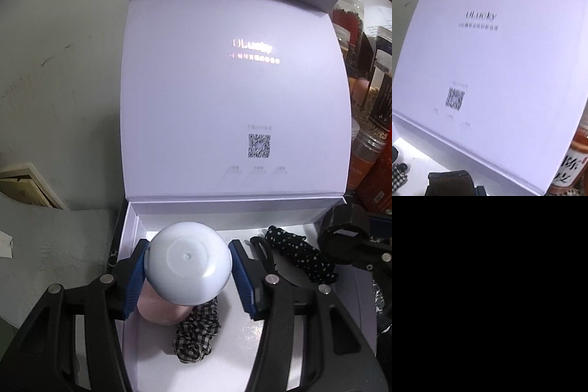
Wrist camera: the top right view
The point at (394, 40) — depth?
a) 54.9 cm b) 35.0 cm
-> a
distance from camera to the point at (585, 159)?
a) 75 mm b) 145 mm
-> b
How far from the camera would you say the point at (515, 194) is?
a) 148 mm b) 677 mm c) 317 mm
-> a
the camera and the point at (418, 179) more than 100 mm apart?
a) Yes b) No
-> a
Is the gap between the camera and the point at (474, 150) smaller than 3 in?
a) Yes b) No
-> b
